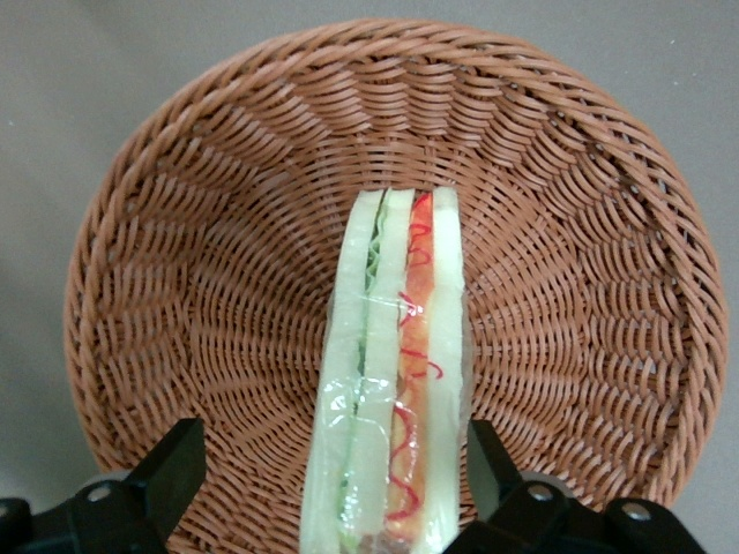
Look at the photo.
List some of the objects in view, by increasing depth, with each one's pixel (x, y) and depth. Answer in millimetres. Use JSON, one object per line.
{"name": "wrapped sandwich", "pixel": [383, 468], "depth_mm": 143}
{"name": "brown wicker basket", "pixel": [204, 260], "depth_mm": 238}

